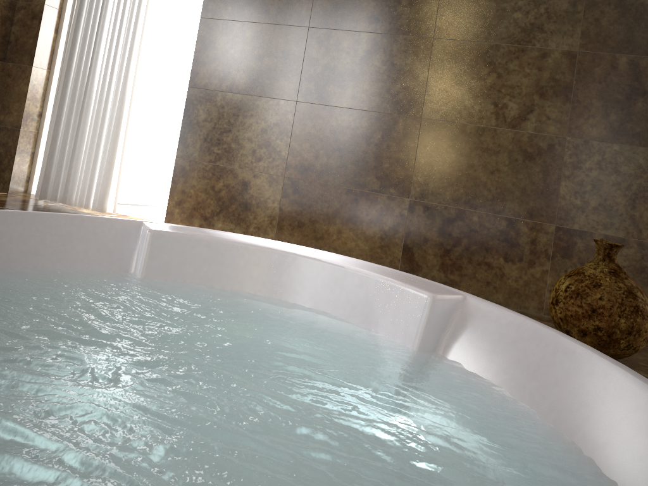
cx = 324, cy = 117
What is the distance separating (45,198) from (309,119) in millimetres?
1479

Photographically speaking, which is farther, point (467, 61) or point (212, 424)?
point (467, 61)

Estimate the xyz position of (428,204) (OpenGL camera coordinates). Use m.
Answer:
(0.45, -0.37, -2.34)

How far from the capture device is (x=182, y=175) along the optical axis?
2705 millimetres

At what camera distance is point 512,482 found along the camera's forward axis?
78cm

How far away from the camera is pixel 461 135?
2333 mm

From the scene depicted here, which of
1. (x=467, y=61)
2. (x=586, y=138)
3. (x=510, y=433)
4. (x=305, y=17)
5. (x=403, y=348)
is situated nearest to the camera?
(x=510, y=433)

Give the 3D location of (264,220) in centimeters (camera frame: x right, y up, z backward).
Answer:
(-28, -48, -255)

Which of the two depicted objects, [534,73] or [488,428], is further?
[534,73]

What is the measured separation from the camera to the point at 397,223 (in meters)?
2.37

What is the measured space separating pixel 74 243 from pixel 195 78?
1.33 metres

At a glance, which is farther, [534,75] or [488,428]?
[534,75]

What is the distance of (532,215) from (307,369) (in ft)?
4.77

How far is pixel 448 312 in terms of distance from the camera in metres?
1.32

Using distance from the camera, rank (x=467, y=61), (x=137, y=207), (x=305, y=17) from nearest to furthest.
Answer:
(x=467, y=61)
(x=305, y=17)
(x=137, y=207)

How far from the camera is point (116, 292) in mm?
1352

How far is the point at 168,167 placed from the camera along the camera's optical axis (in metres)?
3.65

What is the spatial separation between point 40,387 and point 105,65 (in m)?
2.25

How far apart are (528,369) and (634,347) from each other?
1.00 ft

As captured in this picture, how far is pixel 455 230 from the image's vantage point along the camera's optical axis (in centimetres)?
230

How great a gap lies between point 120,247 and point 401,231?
1.22 m

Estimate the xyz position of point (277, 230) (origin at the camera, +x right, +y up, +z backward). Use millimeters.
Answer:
(-215, -522, -2530)

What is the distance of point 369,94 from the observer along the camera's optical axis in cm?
247
